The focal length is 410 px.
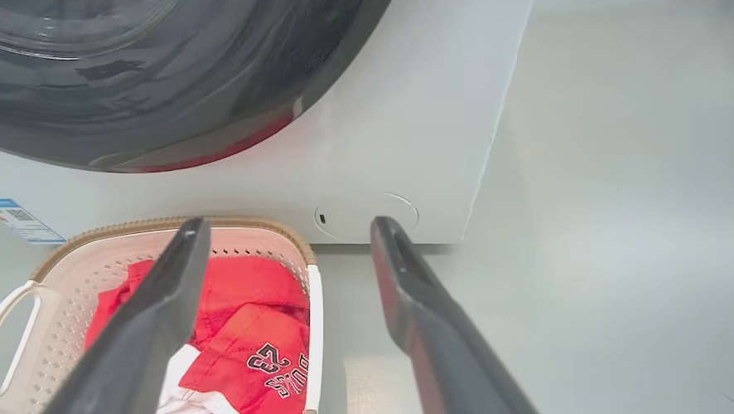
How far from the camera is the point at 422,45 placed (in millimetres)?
300

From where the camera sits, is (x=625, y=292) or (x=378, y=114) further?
(x=625, y=292)

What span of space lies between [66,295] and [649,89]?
0.84 metres

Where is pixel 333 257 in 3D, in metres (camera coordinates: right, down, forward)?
(-0.045, 0.066, 0.534)

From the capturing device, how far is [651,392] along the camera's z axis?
418 mm

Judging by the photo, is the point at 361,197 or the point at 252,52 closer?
the point at 252,52

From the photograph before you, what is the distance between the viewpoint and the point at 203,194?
0.42m

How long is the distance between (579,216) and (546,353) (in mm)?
189

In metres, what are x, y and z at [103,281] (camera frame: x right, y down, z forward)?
(-0.290, 0.082, 0.411)

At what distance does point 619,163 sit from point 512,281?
0.24 metres

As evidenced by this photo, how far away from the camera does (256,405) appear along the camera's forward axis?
1.164 ft

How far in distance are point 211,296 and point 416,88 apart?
267 mm

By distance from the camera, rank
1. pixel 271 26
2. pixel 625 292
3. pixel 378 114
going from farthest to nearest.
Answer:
pixel 625 292
pixel 378 114
pixel 271 26

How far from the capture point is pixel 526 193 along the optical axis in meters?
0.57

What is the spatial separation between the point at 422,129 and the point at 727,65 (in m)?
0.64

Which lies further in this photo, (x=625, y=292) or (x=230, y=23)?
(x=625, y=292)

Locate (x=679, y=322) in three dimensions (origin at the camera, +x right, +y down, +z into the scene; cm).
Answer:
(32.0, 11.9, 45.9)

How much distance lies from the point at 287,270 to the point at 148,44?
0.751 feet

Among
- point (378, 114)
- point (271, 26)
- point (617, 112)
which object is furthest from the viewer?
point (617, 112)

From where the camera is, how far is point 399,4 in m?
0.28

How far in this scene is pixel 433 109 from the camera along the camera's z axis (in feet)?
1.14

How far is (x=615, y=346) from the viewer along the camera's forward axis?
0.45m

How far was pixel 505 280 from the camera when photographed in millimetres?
498
